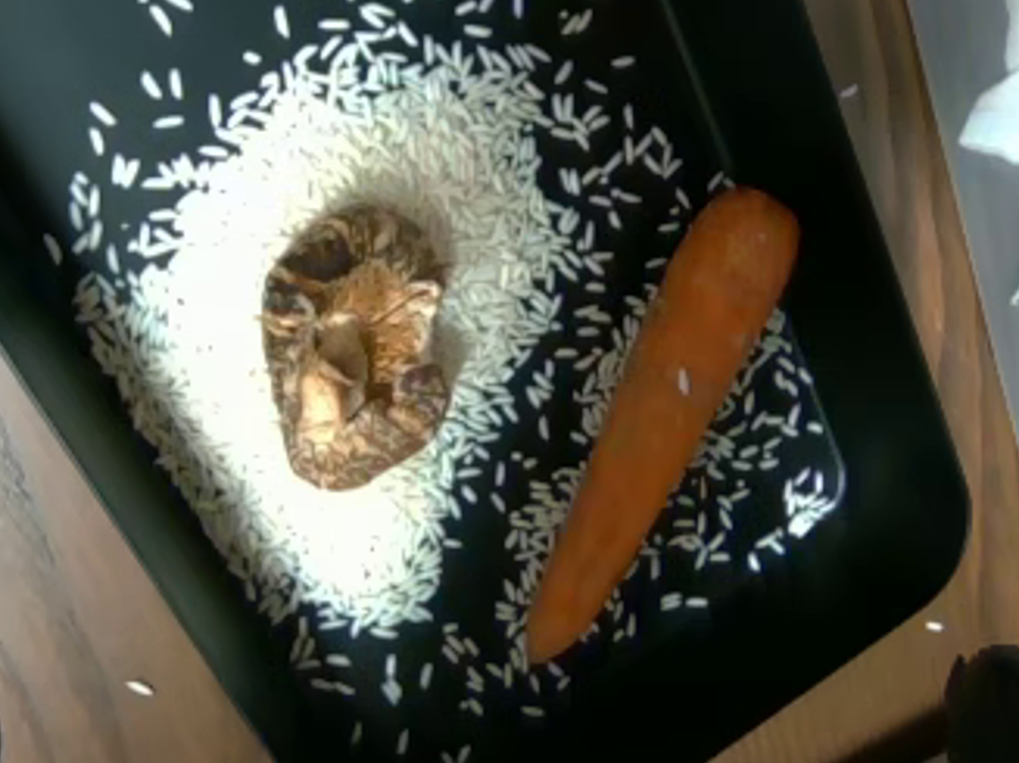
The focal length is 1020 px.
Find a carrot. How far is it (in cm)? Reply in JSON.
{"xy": [740, 247], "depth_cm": 25.1}
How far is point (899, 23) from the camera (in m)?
0.29
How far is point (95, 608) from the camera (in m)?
0.24
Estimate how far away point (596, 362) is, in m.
0.27
